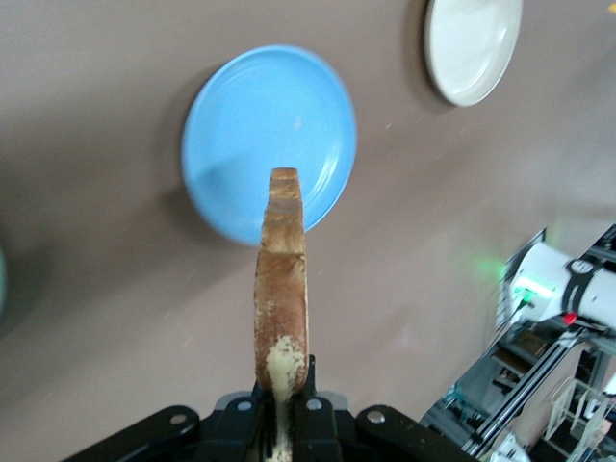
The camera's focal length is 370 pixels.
1. What's the depth of point (90, 373) in this frame?
About 14.4 inches.
2. How much distance separates the camera from the bare blue plate @ (242, 126)?
The camera is 14.4 inches from the bare blue plate @ (242, 126).
3. How far from the camera would you say point (438, 394) is?
Its depth is about 35.5 inches.
4. How far from the camera would you say point (283, 198) is?
7.0 inches, roughly.
5. Which is nearer in depth, point (155, 254) or point (521, 75)?
Closer: point (155, 254)
6. What depth would a depth sensor at the camera report for point (385, 357)?
About 27.2 inches.
7. How much distance lies between point (283, 198) and point (90, 373), point to point?
12.5 inches
8. Point (582, 192) — depth?
Depth: 40.9 inches.
